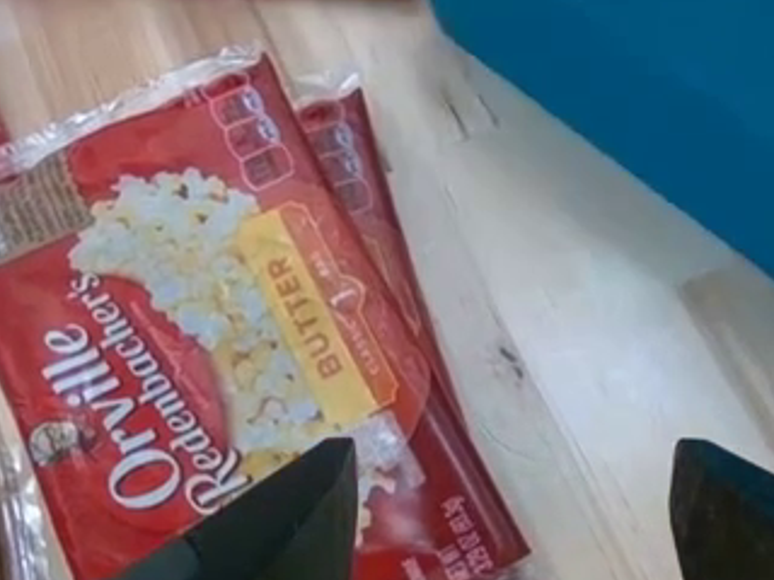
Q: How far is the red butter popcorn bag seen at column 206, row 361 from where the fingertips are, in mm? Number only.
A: 118
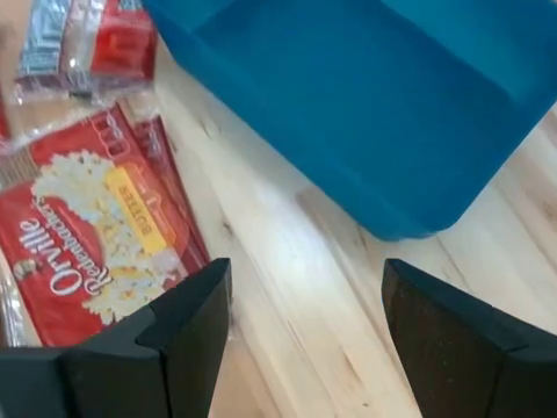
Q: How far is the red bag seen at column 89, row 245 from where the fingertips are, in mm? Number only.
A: 167
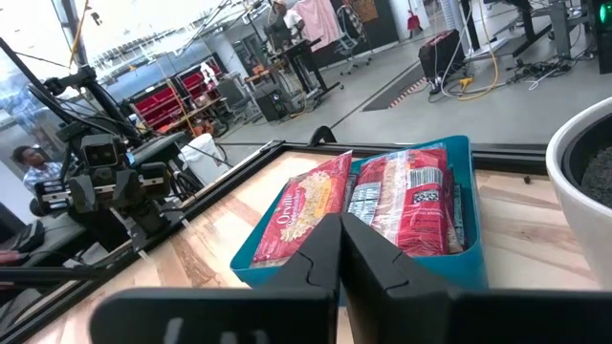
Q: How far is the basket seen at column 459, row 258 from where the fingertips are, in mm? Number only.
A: 161
